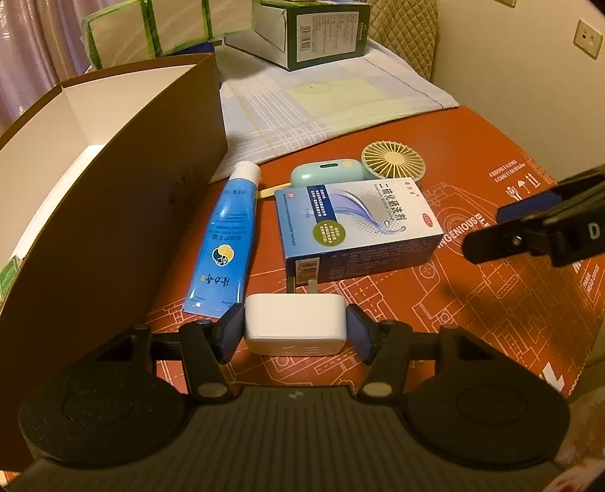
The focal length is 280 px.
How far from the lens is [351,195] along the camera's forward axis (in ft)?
0.69

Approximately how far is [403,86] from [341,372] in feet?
1.51

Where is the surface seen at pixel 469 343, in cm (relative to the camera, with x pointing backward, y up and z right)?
(-7.5, -3.4, 5.7)

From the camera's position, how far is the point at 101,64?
0.798ft

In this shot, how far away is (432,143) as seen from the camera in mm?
322

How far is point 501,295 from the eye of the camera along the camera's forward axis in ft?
0.65

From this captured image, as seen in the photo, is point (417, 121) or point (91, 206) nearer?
point (91, 206)

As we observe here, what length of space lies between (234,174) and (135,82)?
166 millimetres

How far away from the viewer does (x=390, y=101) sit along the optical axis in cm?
37.4

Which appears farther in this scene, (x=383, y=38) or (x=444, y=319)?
(x=383, y=38)

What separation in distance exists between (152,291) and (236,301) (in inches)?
2.68

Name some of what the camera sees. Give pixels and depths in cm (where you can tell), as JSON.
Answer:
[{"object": "mint handheld fan", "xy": [378, 164], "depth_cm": 24.4}, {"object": "checked cloth", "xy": [321, 101], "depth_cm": 36.1}, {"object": "green carton", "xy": [313, 30], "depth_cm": 39.1}, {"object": "blue-white medicine box", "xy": [355, 226], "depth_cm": 19.2}, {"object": "brown open box", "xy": [113, 197], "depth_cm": 13.8}, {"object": "orange mat", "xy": [416, 322]}]

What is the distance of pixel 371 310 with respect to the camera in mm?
198

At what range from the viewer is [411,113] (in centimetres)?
35.8

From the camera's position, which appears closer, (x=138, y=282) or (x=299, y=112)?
(x=138, y=282)

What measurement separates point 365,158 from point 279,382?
0.667ft

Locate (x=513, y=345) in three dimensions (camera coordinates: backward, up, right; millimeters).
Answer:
(-171, -87, 181)

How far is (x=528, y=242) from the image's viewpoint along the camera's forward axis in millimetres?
105
